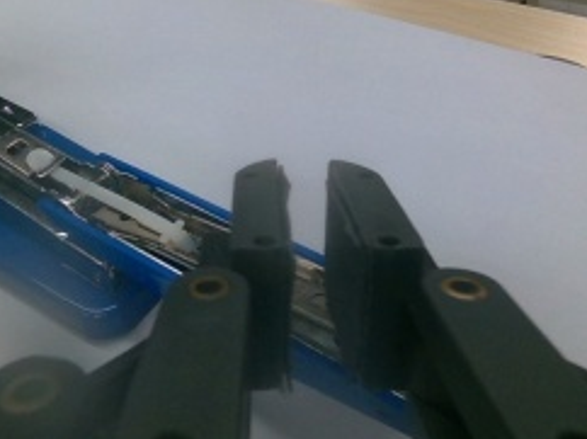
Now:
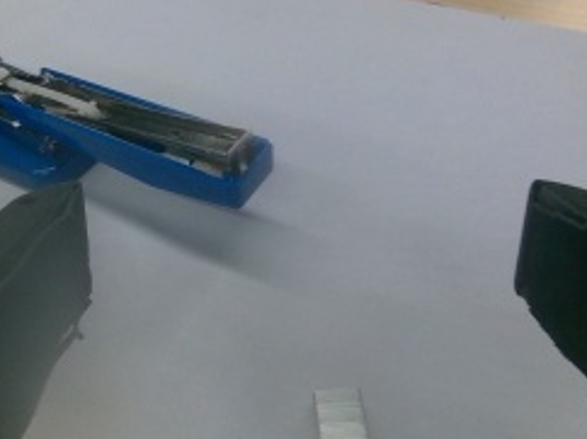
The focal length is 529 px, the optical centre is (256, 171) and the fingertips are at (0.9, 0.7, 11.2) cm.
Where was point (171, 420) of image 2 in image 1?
out of view
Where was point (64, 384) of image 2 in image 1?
out of view
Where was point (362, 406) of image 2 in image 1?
out of view
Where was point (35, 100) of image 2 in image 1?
[92, 209]
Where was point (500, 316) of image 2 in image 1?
out of view
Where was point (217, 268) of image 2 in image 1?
out of view
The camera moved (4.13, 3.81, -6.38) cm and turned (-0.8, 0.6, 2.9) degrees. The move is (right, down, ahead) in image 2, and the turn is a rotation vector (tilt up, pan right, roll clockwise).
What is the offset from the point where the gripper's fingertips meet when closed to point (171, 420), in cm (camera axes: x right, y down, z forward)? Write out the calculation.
In image 1: out of view, so can't triangulate
Depth ≈ 14.5 cm
Right of the camera = (x − centre x) × depth / focal length = (171 − 256) × 14.5 / 529 = -2.3 cm
Down from the camera = (y − centre y) × depth / focal length = (420 − 171) × 14.5 / 529 = 6.8 cm
Offset = (right, down, depth) − fingertips = (-2.3, 6.8, 14.5) − (0.9, 0.7, 11.2) = (-3.2, 6.1, 3.3) cm
If I closed now, would that point be between the fingertips? no
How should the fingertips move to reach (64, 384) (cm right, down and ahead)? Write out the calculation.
In image 1: out of view, so can't triangulate
Depth ≈ 15.4 cm
Right of the camera = (x − centre x) × depth / focal length = (64 − 256) × 15.4 / 529 = -5.6 cm
Down from the camera = (y − centre y) × depth / focal length = (384 − 171) × 15.4 / 529 = 6.2 cm
Offset = (right, down, depth) − fingertips = (-5.6, 6.2, 15.4) − (0.9, 0.7, 11.2) = (-6.5, 5.5, 4.2) cm
If I closed now, would that point be between the fingertips? no
